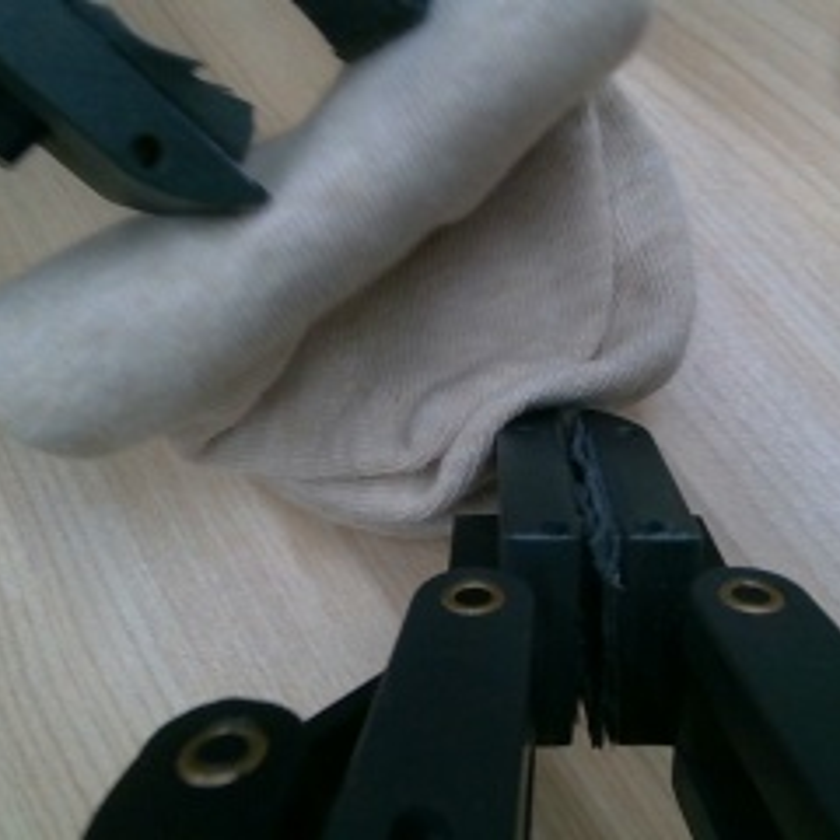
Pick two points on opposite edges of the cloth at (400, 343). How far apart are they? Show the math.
Physical size ≈ 4.2 cm
Edges: (269, 140), (480, 466)
Apparent size = sqrt((480 - 269)^2 + (466 - 140)^2) = 388 px
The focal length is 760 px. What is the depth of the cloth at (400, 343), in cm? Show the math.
Depth = focal length * physical size / apparent size = 760 * 4.2 / 388 = 8.2 cm
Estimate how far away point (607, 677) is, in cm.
6.7
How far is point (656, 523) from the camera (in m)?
0.066
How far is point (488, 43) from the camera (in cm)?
7.7
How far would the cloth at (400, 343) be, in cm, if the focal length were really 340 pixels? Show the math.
Depth = focal length * physical size / apparent size = 340 * 4.2 / 388 = 3.7 cm
